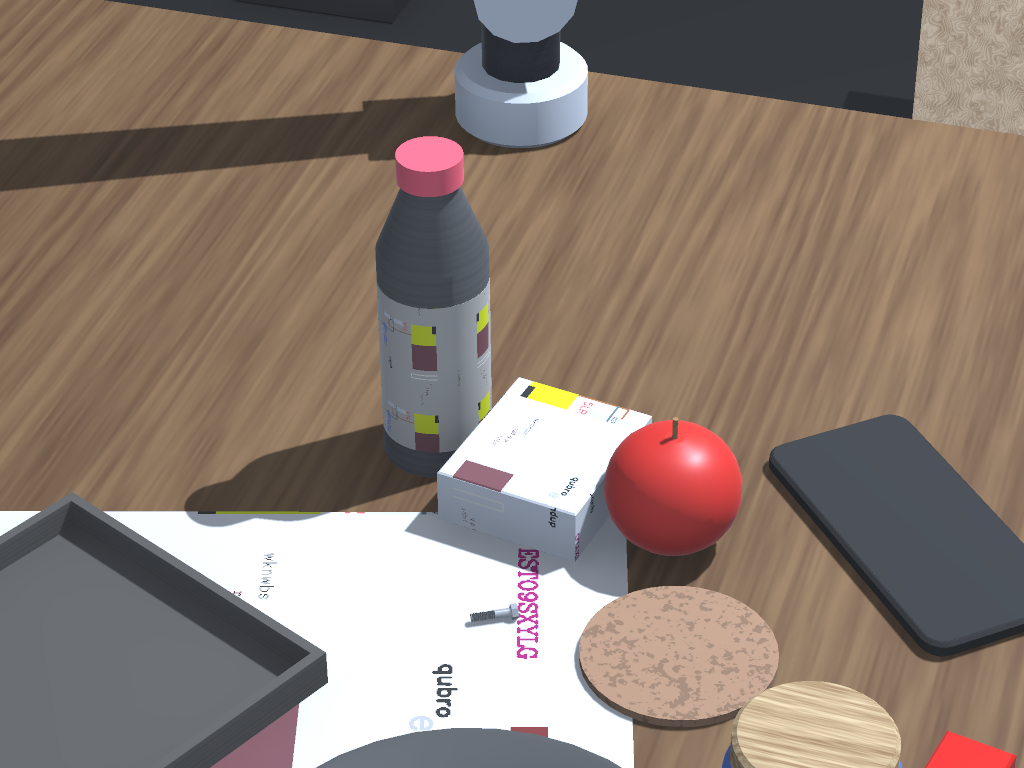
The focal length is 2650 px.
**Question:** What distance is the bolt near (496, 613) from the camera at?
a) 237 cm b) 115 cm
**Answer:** b) 115 cm

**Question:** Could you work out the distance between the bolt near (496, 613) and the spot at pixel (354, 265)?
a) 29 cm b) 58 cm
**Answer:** a) 29 cm

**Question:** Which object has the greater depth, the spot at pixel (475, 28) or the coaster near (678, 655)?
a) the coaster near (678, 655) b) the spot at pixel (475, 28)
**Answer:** b) the spot at pixel (475, 28)

